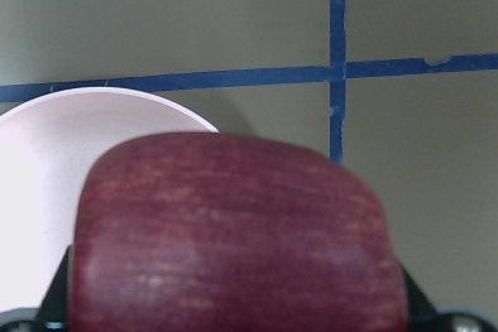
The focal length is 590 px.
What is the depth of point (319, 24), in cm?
35.2
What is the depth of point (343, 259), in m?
0.11
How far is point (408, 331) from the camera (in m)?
0.12
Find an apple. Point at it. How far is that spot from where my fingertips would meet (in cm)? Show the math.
Where the fingertips would meet: at (224, 271), depth ≈ 15.9 cm
Apple: at (238, 303), depth ≈ 10.6 cm
Forward = object depth − fingertip depth = 10.6 − 15.9 = -5.3 cm
Right of the fingertips ≈ -0.1 cm
Down from the fingertips ≈ -0.7 cm
Straight-line distance = √(forward² + right² + down²) = √((-5.3)² + (-0.1)² + (-0.7)²) = 5.3 cm
